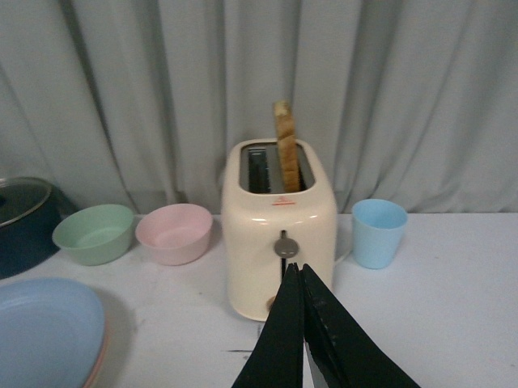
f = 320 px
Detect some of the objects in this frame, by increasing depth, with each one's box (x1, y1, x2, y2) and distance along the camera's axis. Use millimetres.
- cream toaster: [222, 138, 337, 321]; 322 mm
- bread slice: [274, 100, 300, 192]; 369 mm
- blue plate: [0, 278, 104, 388]; 388 mm
- gray curtain: [0, 0, 518, 213]; 459 mm
- dark blue pot: [0, 178, 61, 279]; 465 mm
- light blue cup: [352, 199, 408, 269]; 496 mm
- pink bowl: [135, 204, 213, 265]; 553 mm
- green bowl: [53, 205, 134, 266]; 553 mm

